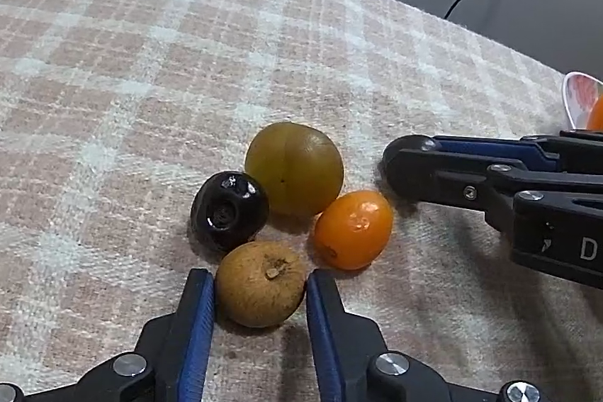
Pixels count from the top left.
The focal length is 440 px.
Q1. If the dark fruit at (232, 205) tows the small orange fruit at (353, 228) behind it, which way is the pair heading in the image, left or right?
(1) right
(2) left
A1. 2

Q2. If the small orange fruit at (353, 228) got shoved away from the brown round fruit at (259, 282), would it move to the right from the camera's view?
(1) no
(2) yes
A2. 2

